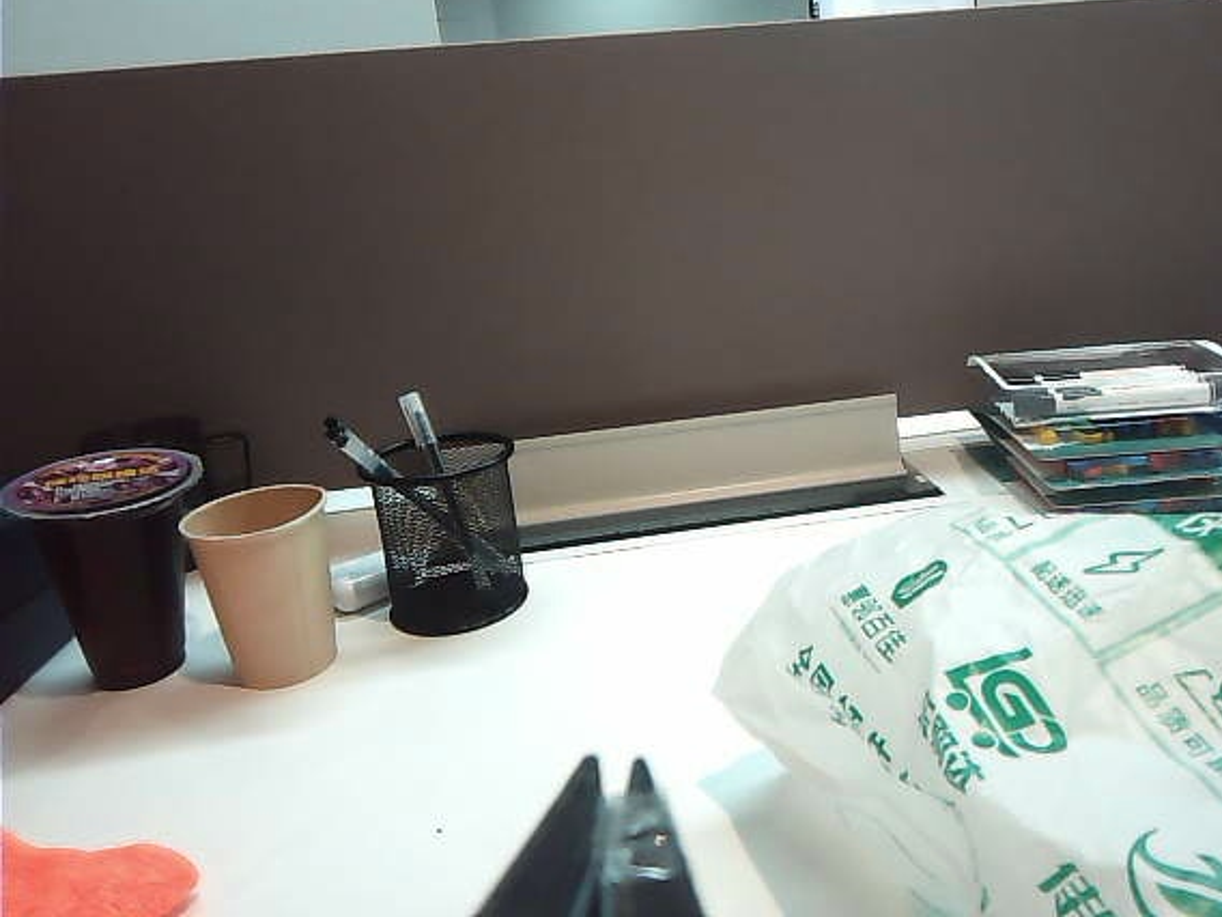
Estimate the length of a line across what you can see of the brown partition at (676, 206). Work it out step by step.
Physical size ≈ 29.1 cm
Edges: (664, 33), (691, 416)
Size in pixels = sqrt((691 - 664)^2 + (416 - 33)^2) = 384 px
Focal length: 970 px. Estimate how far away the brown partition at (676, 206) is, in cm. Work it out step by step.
Depth = focal length * physical size / size in pixels = 970 * 29.1 / 384 = 73.5 cm
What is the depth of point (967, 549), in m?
0.324
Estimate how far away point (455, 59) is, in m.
0.693
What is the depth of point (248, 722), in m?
0.496
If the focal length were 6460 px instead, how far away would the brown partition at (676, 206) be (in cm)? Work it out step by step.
Depth = focal length * physical size / size in pixels = 6460 * 29.1 / 384 = 489.5 cm
